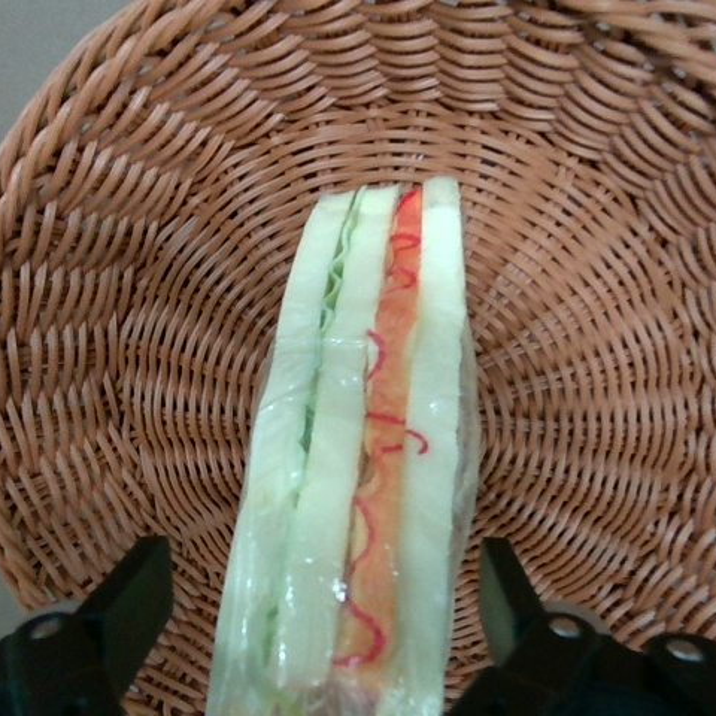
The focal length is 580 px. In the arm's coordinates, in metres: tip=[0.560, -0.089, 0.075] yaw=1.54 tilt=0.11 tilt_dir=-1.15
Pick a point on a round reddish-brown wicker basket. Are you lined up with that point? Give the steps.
Round reddish-brown wicker basket: pixel (117, 299)
Going straight down, the gripper lands at: (329, 550)
Offset right in the image ≈ -0.087 m
Offset up in the image ≈ 0.065 m
Image right, in the arm's axes = (cos(yaw), sin(yaw)) = (cos(1.54), sin(1.54)) = (0.031, 1.000)
Image up, in the arm's axes = (-sin(yaw), cos(yaw)) = (-1.000, 0.031)
Move = offset right × image right + offset up × image up = -0.087 × (0.031, 1.000) + 0.065 × (-1.000, 0.031) = (-0.068, -0.085) m
Target = tip + move = (0.560, -0.089) + (-0.068, -0.085) = (0.492, -0.174) m
Distance to move = √((-0.068)² + (-0.085)²) = 0.109 m
Lined up (within 0.02 m)? 0.109 ≥ 0.02, so no
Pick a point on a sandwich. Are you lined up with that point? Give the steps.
Sandwich: pixel (369, 449)
Going straight down, the gripper lands at: (329, 550)
Offset right in the image ≈ 0.014 m
Offset up in the image ≈ 0.038 m
Image right, in the arm's axes = (cos(yaw), sin(yaw)) = (cos(1.54), sin(1.54)) = (0.031, 1.000)
Image up, in the arm's axes = (-sin(yaw), cos(yaw)) = (-1.000, 0.031)
Move = offset right × image right + offset up × image up = 0.014 × (0.031, 1.000) + 0.038 × (-1.000, 0.031) = (-0.038, 0.015) m
Target = tip + move = (0.560, -0.089) + (-0.038, 0.015) = (0.522, -0.074) m
Distance to move = √((-0.038)² + 0.015²) = 0.041 m
Lined up (within 0.02 m)? 0.041 ≥ 0.02, so no
